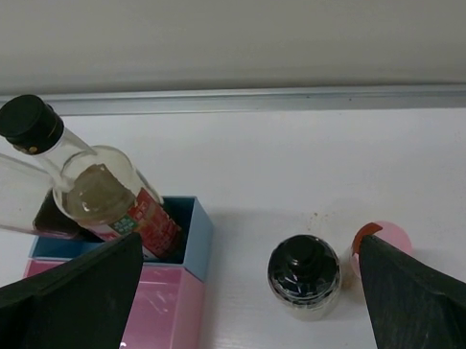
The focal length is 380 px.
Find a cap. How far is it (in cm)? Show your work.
Pixel: (30, 125)
Endpoints: (5, 104), (54, 144)
Span in pixels = √((54 − 5)² + (144 − 104)²) = 63 px
True span ≈ 3.6 cm
Distance from the camera = focal length × true span ÷ span in pixels = 380 × 3.6 ÷ 63 = 21.7 cm
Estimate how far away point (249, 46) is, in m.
0.478
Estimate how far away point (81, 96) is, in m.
0.574
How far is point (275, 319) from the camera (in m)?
0.392
